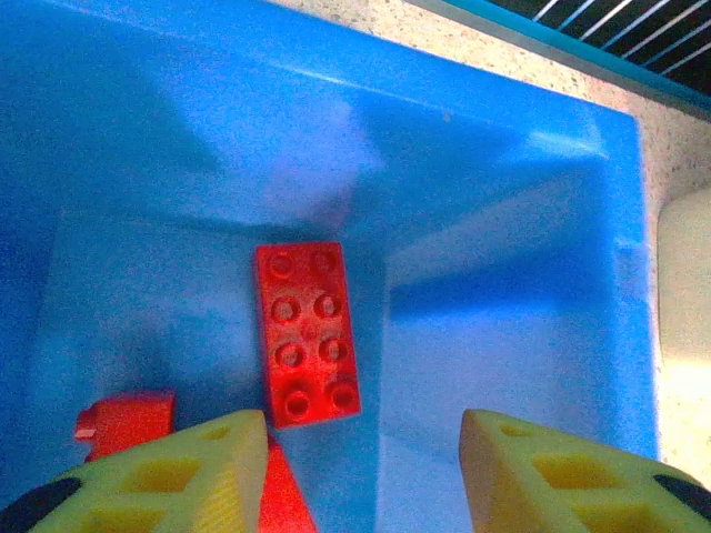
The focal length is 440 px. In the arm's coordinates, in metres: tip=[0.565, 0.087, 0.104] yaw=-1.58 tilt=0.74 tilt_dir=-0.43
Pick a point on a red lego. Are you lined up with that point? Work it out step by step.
Red lego: at (304, 319)
Where the gripper would land if lowered vertically: (300, 406)
Gap right in the picture ≈ 0.002 m
Gap up in the picture ≈ 0.030 m
Picture right, in the arm's axes = (cos(yaw), sin(yaw)) = (cos(-1.58), sin(-1.58)) = (-0.009, -1.000)
Picture up, in the arm's axes = (-sin(yaw), cos(yaw)) = (1.000, -0.009)
Move = gap right · picture right + gap up · picture up = 0.002 · (-0.009, -1.000) + 0.030 · (1.000, -0.009) = (0.030, -0.002) m
New position = tip + move = (0.565, 0.087) + (0.030, -0.002) = (0.595, 0.085) m
Distance to move = √(0.030² + (-0.002)²) = 0.030 m
Lined up (within 0.02 m)? 0.030 ≥ 0.02, so no
